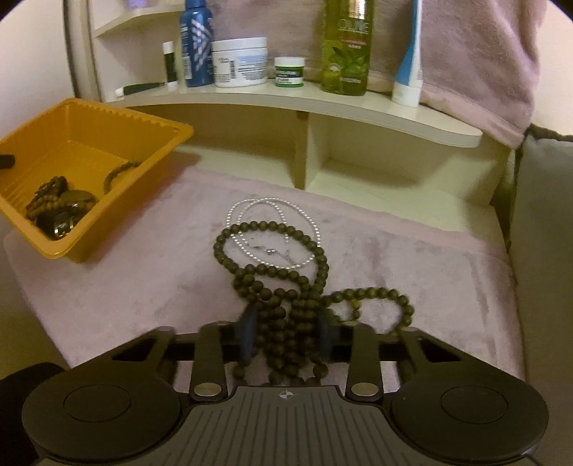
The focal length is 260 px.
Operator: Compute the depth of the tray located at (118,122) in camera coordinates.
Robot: Its depth is about 28.4 cm.
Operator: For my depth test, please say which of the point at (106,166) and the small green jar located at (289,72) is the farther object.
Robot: That would be the point at (106,166).
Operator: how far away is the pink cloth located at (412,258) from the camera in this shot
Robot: 20.2 cm from the camera.
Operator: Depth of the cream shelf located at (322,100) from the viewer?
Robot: 20.6 cm from the camera.
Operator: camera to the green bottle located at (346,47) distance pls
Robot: The depth is 19.0 cm.
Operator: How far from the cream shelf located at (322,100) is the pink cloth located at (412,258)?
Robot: Roughly 15.3 cm.
